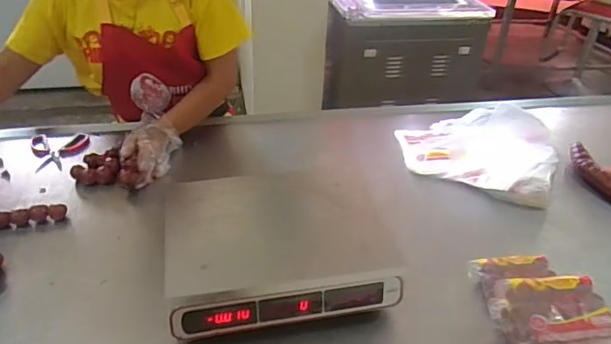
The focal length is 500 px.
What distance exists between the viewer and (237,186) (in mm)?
858

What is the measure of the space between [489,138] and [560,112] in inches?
20.23

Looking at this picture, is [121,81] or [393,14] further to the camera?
[393,14]

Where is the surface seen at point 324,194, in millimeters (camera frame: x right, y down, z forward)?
(32, 38, 843)

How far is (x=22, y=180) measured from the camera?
1026 millimetres

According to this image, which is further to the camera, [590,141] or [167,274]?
[590,141]

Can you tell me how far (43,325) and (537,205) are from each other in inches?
35.96

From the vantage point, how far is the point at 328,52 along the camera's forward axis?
86.82 inches

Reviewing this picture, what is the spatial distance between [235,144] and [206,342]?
59.4 centimetres

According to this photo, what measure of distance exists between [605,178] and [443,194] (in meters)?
0.35

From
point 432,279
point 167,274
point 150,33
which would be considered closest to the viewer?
point 167,274

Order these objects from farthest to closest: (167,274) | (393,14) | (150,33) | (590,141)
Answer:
(393,14) > (590,141) > (150,33) > (167,274)

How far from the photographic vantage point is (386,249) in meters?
0.74

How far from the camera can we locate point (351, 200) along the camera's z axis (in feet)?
2.70

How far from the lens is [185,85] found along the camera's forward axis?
1131 millimetres

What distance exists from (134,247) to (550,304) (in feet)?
2.19

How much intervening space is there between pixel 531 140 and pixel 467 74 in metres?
1.05

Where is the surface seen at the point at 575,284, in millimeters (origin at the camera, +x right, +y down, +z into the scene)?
(390, 163, 716)

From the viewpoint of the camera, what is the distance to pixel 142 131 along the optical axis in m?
1.06

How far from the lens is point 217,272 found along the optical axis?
2.338 feet

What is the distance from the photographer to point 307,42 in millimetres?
2053

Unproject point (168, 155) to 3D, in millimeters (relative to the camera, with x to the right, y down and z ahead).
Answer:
(-296, -36, 1072)

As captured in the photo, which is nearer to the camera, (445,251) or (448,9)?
(445,251)
